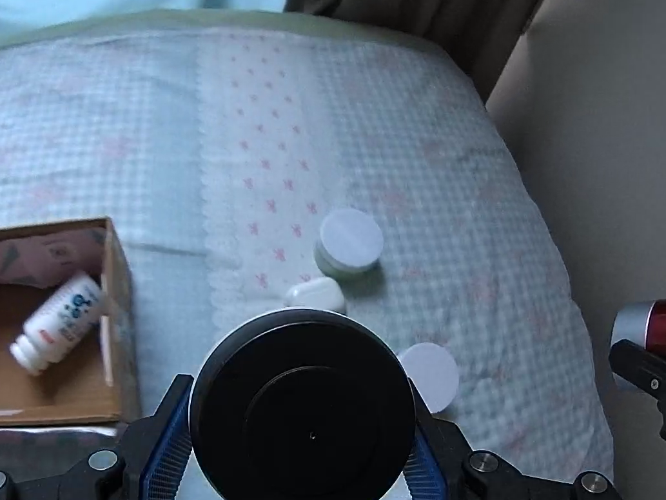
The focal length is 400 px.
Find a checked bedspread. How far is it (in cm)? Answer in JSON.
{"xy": [456, 250], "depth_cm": 47.6}
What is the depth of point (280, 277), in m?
0.423
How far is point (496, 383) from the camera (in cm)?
41.5
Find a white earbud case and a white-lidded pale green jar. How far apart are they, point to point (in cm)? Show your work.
White earbud case: pixel (314, 293), depth ≈ 40.5 cm
White-lidded pale green jar: pixel (349, 243), depth ≈ 41.0 cm
Offset across the image ≈ 6.4 cm
Depth offset = 41.0 - 40.5 = 0.5 cm
Distance = √(offset across the image² + depth offset²) = √(6.4² + 0.5²) = 6.4 cm
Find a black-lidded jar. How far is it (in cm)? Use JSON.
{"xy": [302, 418], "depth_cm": 7.7}
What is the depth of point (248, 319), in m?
0.400
